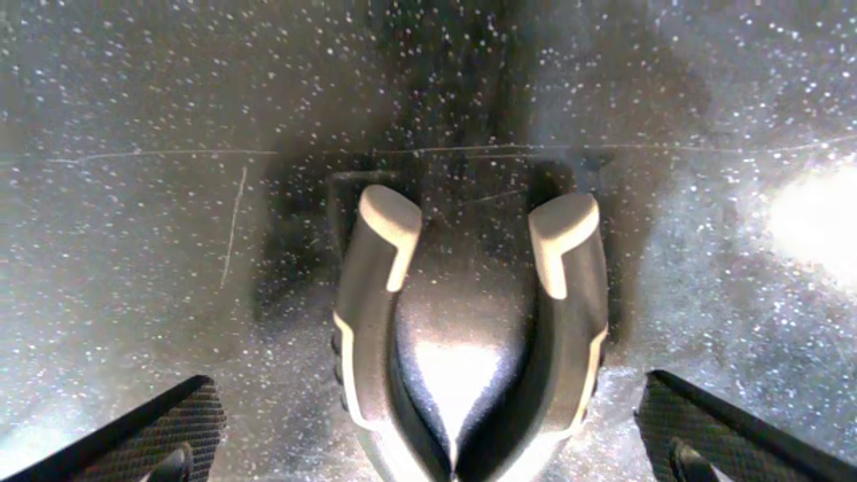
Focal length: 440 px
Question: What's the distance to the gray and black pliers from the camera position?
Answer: 9.3 centimetres.

